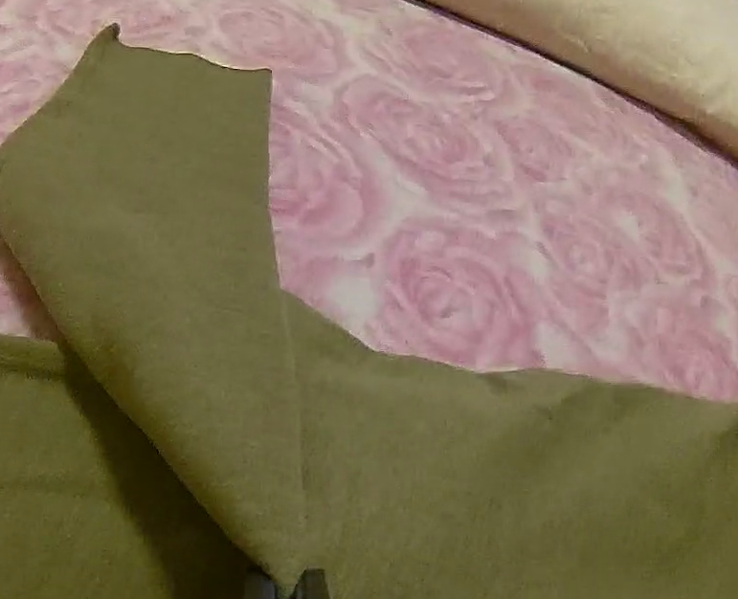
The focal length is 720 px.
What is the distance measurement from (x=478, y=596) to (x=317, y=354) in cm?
10.2

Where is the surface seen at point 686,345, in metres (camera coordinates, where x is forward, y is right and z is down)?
(0.406, 0.194, 0.022)

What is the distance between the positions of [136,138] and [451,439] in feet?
0.62

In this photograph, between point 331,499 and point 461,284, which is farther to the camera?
point 461,284

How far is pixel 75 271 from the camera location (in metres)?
0.23

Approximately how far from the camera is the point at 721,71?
2.206ft

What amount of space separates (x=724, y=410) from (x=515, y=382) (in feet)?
0.40

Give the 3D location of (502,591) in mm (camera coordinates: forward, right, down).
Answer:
(218, 45, 93)

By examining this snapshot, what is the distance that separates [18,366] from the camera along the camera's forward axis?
0.699ft

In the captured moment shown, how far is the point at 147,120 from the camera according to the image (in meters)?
0.32

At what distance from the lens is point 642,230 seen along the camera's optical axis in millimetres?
489

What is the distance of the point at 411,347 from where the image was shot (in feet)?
1.00

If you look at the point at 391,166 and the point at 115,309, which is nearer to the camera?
the point at 115,309

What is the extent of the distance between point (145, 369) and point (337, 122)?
25.3 cm

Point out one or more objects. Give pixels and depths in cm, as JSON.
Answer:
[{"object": "pink rose-patterned fleece blanket", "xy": [495, 204], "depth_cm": 42.6}, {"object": "cream quilted bolster", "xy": [638, 22], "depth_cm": 64.7}]

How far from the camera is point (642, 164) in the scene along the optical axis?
578mm

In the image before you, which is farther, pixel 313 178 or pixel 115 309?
pixel 313 178

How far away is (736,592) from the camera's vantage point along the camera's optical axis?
26.3cm
